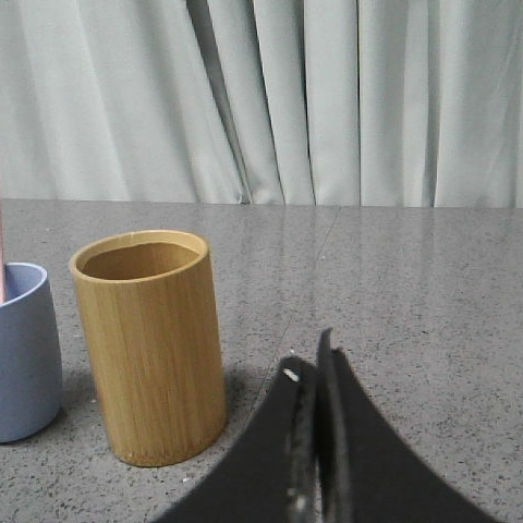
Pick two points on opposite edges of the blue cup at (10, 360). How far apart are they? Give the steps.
Actual span ≈ 12.0 cm
Edge pixels: (10, 264), (10, 440)
Span in the image = 440 − 264 = 176 px
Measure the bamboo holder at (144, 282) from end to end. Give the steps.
Actual span ≈ 15.0 cm
Edge pixels: (134, 233), (182, 459)
Span in the image = √((182 − 134)² + (459 − 233)²) = 231 px
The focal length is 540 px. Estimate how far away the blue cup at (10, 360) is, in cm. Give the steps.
Depth = focal length × actual span / span in the image = 540 × 12.0 / 176 = 36.8 cm
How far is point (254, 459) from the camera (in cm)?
7.5
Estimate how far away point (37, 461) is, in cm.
34.8
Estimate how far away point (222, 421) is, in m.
0.366
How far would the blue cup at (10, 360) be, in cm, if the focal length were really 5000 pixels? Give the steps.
Depth = focal length × actual span / span in the image = 5000 × 12.0 / 176 = 340.9 cm
